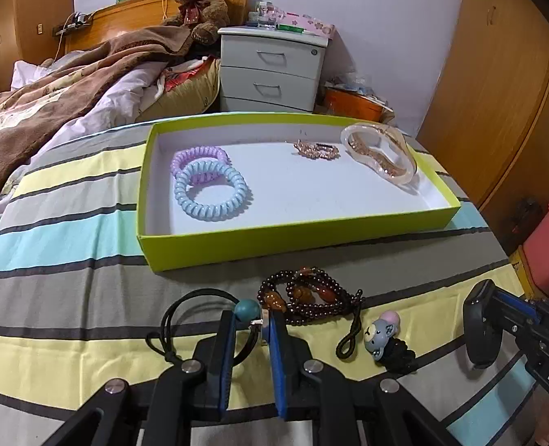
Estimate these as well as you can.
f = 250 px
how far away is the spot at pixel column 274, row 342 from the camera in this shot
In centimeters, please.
Roughly 9.0 cm.
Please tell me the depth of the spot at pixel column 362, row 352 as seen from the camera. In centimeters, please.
Depth: 12.9 cm.
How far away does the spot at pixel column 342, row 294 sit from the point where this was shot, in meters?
The camera is 0.142 m from the spot at pixel column 342, row 294.
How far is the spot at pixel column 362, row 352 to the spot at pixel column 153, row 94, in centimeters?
It comes to 79.9 cm.
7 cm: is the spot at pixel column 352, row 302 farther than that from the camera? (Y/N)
Y.
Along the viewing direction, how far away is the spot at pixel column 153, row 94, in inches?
It's roughly 24.6 in from the lens.
